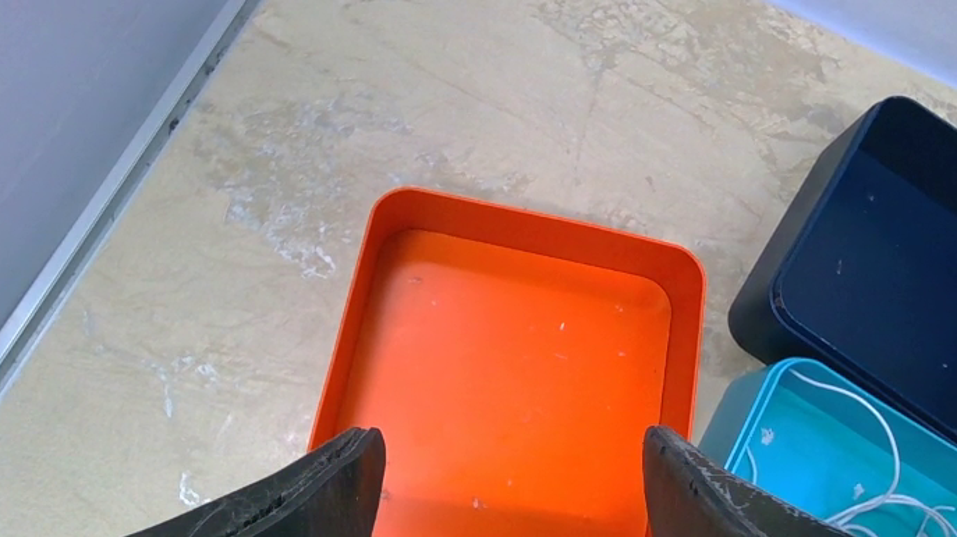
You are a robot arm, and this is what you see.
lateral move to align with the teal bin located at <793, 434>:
right: 16 cm
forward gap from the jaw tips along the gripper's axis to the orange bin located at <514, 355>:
15 cm
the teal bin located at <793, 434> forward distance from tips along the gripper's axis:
13 cm
